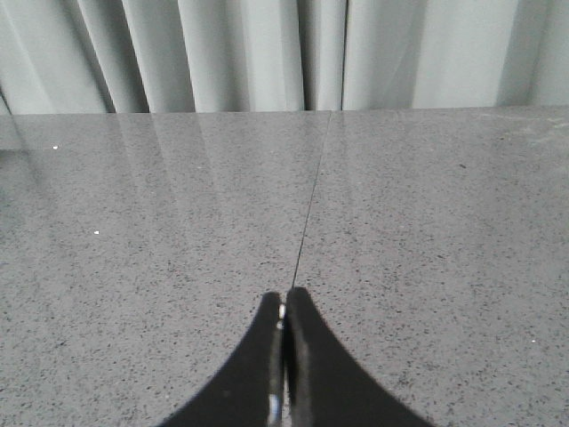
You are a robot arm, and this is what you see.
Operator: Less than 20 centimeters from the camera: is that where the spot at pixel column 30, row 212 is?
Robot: No.
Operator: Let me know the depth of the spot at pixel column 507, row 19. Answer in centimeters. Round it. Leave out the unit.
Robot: 59
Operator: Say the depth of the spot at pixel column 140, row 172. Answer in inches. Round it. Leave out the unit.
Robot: 22
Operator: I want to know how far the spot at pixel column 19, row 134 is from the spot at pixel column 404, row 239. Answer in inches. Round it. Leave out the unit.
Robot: 25
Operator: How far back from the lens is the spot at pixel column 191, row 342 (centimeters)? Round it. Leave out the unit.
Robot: 32
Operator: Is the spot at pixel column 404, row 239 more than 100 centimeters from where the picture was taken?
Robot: No.
